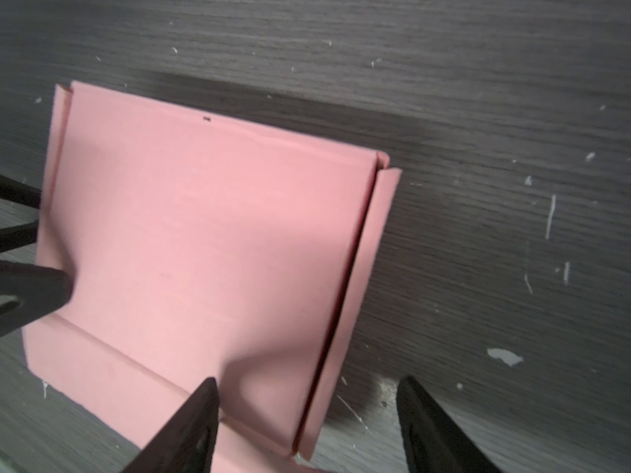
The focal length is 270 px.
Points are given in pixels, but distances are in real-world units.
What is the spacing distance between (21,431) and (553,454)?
1.131ft

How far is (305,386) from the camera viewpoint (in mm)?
88

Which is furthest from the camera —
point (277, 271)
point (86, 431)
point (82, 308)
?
point (86, 431)

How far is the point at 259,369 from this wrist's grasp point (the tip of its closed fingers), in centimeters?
1.8

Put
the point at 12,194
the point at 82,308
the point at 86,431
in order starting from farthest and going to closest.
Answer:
1. the point at 86,431
2. the point at 12,194
3. the point at 82,308

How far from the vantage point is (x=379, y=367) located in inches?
5.01

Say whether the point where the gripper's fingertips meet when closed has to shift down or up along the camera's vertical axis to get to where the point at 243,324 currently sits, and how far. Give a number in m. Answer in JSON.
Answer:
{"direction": "up", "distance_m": 0.021}

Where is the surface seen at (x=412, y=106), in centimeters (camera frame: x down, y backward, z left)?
(-5.5, -12.2, -4.4)

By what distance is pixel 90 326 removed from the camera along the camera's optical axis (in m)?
0.12

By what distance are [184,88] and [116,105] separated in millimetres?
50

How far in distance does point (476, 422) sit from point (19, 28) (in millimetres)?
367

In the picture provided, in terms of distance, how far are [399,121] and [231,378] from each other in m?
0.12

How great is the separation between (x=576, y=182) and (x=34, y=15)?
0.34m

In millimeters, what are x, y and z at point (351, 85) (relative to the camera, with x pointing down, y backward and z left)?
(-68, -128, -17)

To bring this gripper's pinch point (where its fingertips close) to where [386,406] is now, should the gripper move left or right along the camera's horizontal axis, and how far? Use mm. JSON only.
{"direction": "right", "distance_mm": 37}

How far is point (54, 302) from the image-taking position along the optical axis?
0.11 metres

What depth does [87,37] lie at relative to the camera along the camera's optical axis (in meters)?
0.17

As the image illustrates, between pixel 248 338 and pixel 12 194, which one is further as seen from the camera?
pixel 12 194

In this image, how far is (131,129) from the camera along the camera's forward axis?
111 millimetres

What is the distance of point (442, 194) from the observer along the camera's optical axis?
0.390ft

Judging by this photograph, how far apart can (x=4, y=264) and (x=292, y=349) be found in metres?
0.12

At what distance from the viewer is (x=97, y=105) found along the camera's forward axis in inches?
4.56

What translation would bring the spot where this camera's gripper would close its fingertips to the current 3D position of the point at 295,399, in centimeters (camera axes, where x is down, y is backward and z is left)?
(0.0, 0.5, 0.4)

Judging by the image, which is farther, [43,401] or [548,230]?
[43,401]

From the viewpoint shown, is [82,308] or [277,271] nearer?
[277,271]

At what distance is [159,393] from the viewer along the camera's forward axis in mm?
104

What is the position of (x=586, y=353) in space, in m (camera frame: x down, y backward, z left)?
(0.043, -0.106, -0.107)
